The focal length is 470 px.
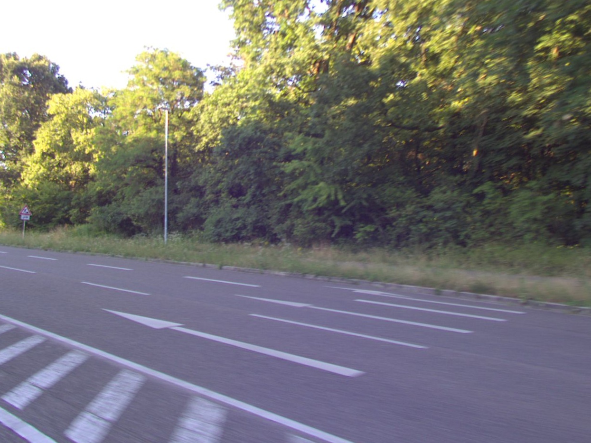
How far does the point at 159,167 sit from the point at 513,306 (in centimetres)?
2808

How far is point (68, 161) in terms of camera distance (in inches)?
1904

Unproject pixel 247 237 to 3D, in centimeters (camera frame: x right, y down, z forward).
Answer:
(-266, 84, 2561)

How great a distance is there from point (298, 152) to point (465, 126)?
7.72 meters

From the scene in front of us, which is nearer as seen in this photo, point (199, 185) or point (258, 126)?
point (258, 126)

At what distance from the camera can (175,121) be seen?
32.7 m

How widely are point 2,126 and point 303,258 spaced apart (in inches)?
1821

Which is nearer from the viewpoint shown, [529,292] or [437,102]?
[529,292]

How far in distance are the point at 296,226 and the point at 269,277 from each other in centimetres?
678

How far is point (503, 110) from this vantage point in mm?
21922

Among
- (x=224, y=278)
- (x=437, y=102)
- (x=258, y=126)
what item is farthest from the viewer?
(x=258, y=126)

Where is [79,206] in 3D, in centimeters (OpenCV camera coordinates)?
(-2120, -139, 4425)

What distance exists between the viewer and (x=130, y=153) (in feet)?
104

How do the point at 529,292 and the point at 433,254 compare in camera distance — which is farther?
the point at 433,254

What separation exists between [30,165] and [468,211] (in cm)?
4436

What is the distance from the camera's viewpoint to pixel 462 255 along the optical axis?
18403 millimetres

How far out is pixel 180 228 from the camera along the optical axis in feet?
100

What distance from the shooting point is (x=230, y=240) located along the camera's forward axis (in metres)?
25.8

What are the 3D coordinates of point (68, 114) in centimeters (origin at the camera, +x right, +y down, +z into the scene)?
(-2538, -1166, 4996)

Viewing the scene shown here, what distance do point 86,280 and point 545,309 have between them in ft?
37.2

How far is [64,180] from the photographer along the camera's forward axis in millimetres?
48031

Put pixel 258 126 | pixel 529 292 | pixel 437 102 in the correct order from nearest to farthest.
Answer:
1. pixel 529 292
2. pixel 437 102
3. pixel 258 126

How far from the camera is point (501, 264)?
17.2 metres
